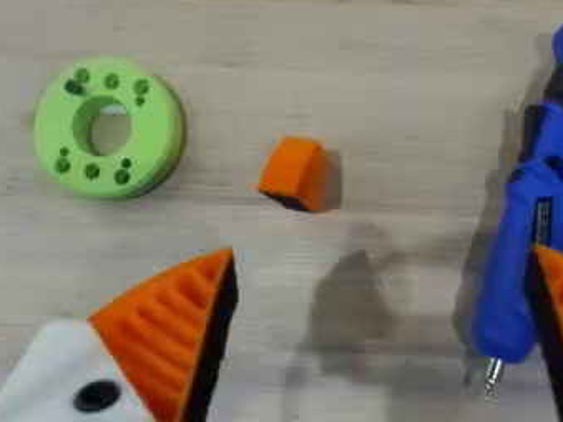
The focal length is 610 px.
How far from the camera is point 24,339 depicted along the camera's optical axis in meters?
0.419

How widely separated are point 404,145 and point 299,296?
11.7cm

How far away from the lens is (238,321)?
1.285 ft

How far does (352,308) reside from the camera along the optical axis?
380mm

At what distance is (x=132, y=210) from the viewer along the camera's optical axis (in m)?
0.413

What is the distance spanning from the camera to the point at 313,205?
1.153ft

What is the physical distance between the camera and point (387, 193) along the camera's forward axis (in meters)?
0.383

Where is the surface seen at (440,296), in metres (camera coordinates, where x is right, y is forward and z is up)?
(0.100, 0.370, -0.054)

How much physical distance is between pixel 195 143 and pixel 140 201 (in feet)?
0.170

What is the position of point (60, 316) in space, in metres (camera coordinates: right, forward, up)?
(-0.140, 0.415, -0.069)

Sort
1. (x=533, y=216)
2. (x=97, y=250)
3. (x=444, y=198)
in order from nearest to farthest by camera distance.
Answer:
(x=533, y=216) → (x=444, y=198) → (x=97, y=250)

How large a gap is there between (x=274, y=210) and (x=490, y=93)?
0.157 m

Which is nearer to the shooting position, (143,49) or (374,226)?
(374,226)

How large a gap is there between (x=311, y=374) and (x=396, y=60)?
0.683 ft

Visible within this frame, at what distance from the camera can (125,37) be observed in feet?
1.396

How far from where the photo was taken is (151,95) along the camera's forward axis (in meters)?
0.395

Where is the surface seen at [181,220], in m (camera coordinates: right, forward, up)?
(-0.063, 0.406, -0.006)

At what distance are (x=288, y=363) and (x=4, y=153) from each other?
0.762ft

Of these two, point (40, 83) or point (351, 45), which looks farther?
point (40, 83)

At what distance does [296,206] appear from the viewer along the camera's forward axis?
363mm

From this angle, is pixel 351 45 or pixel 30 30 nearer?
pixel 351 45

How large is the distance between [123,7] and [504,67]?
9.97 inches

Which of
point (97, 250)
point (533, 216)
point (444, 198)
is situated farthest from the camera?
point (97, 250)
